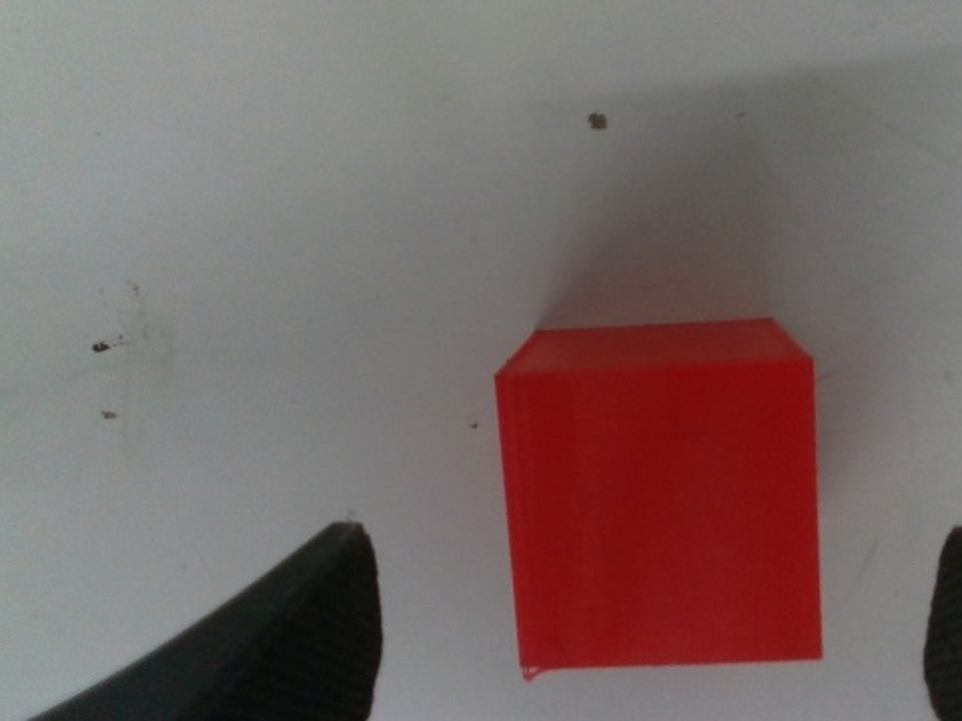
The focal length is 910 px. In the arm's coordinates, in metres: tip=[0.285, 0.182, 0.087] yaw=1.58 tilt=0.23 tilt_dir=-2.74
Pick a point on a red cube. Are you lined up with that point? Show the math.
Red cube: at (656, 413)
Where the gripper would land: (657, 541)
Error right in the image ~ 0.000 m
Error up in the image ~ 0.021 m
Image right, in the arm's axes = (cos(yaw), sin(yaw)) = (cos(1.58), sin(1.58)) = (-0.009, 1.000)
Image up, in the arm's axes = (-sin(yaw), cos(yaw)) = (-1.000, -0.009)
Move = error right * image right + error up * image up = 0.000 * (-0.009, 1.000) + 0.021 * (-1.000, -0.009) = (-0.021, 0.000) m
Goal = tip + move = (0.285, 0.182) + (-0.021, 0.000) = (0.264, 0.182) m
Distance to move = sqrt((-0.021)**2 + 0.000**2) = 0.021 m
Lined up (within 0.02 m)? 0.021 >= 0.02, so no
